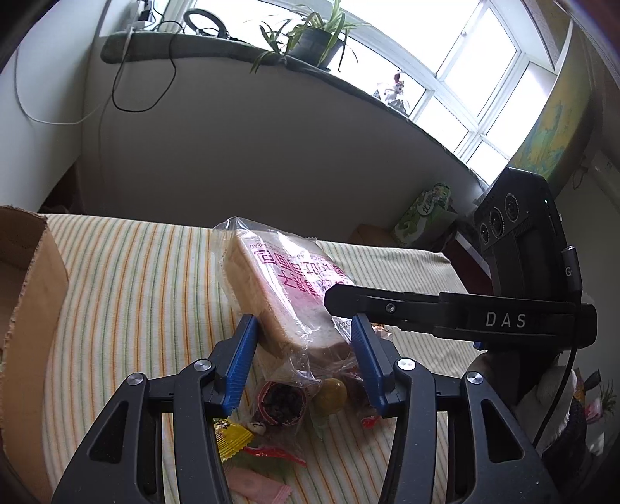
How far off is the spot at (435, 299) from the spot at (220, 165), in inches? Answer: ~23.1in.
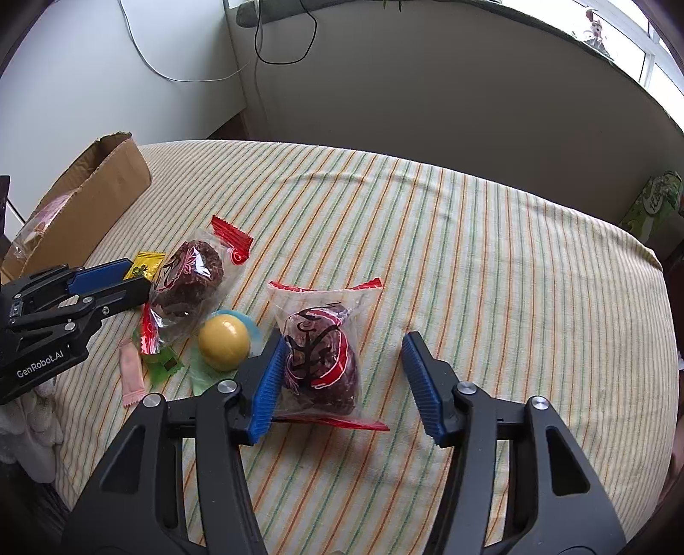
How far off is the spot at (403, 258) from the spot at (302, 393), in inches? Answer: ~3.7in.
